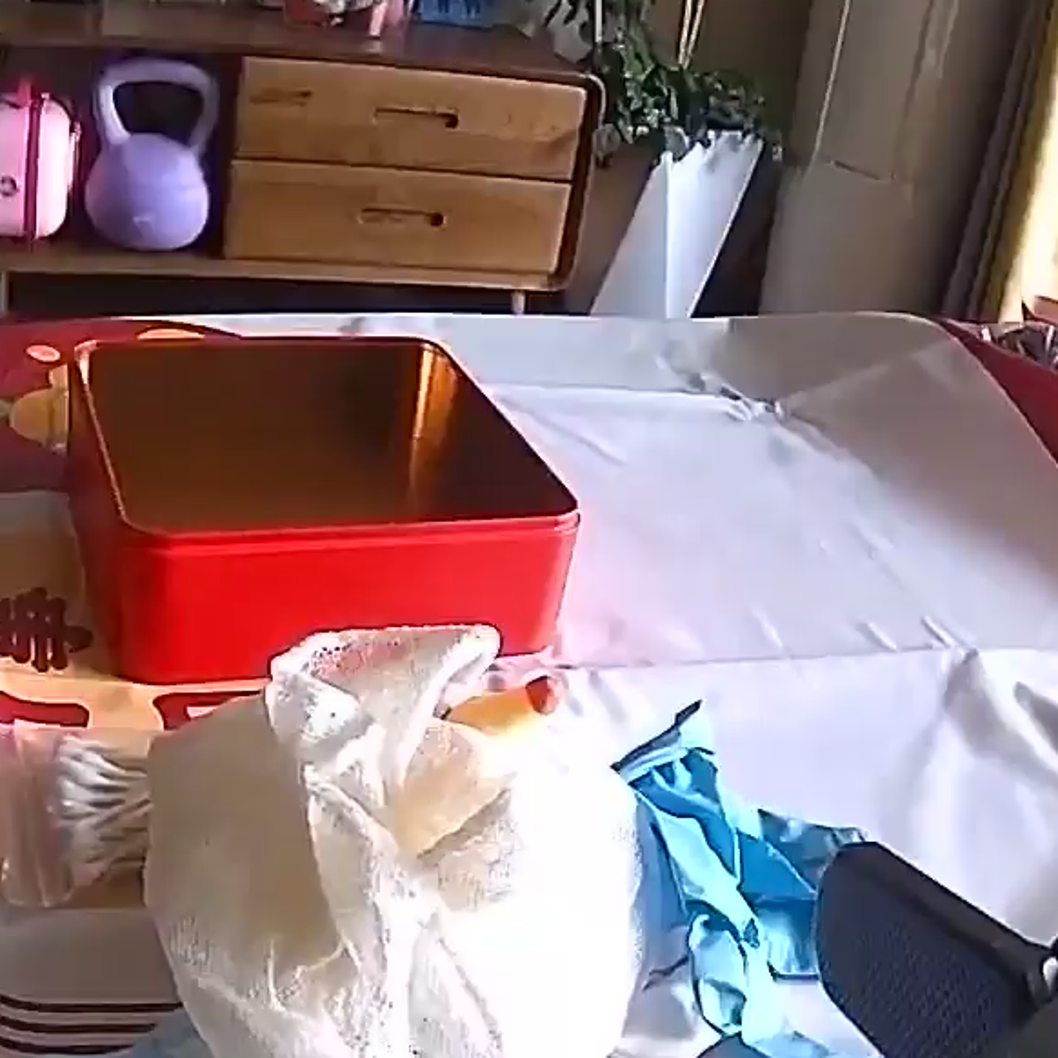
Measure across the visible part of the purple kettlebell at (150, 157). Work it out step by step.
Physical size ≈ 26.3 cm
Endpoints: (142, 250), (160, 58)
Size in the image = √((160 − 142)² + (250 − 58)²) = 193 px
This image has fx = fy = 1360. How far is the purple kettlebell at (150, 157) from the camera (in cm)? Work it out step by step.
Depth = focal length × physical size ÷ size in the image = 1360 × 26.3 ÷ 193 = 185.3 cm
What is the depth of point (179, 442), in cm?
62.6
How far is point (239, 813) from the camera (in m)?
0.328
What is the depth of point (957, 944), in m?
0.102
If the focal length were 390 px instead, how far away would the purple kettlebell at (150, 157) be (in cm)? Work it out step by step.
Depth = focal length × physical size ÷ size in the image = 390 × 26.3 ÷ 193 = 53.1 cm
